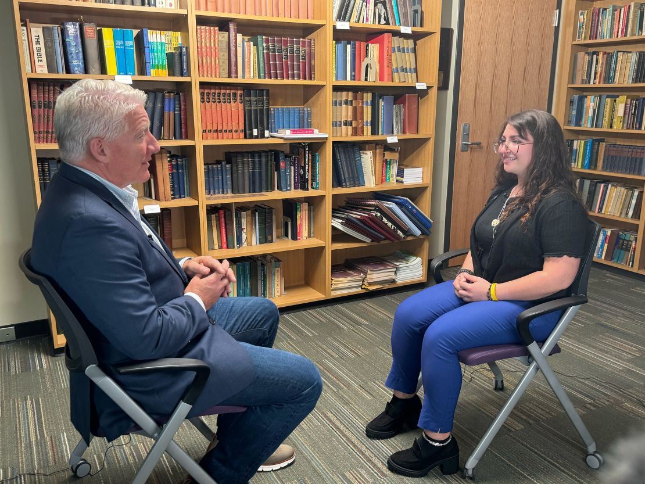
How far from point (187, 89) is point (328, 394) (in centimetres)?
175

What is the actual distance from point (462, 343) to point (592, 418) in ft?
2.95

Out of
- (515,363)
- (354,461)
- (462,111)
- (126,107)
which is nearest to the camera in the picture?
(126,107)

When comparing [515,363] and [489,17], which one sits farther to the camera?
[489,17]

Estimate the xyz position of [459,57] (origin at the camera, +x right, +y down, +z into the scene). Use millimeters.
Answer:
(1008, -1355, 3965)

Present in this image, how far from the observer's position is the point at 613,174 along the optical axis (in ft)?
13.8

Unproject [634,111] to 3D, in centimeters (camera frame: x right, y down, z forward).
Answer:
(234, -98, 407)

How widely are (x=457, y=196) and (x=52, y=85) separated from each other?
9.41 feet

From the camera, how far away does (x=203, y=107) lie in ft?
9.69

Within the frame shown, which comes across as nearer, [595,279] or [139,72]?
[139,72]

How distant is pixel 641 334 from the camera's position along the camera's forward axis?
10.2 ft

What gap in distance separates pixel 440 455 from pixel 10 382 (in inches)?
78.1

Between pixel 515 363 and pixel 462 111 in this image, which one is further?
pixel 462 111

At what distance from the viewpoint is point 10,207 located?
285cm

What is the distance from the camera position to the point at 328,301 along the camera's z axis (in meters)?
3.57

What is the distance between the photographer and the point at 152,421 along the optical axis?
1.45m

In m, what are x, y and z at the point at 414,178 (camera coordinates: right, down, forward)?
(0.63, -0.44, 3.68)

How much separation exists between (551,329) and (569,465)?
52 cm

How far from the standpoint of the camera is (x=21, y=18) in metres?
2.64

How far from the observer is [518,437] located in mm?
2156

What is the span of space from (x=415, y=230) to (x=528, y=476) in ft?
6.30

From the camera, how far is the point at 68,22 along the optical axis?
2559mm

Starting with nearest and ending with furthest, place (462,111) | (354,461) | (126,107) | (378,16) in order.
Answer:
(126,107), (354,461), (378,16), (462,111)
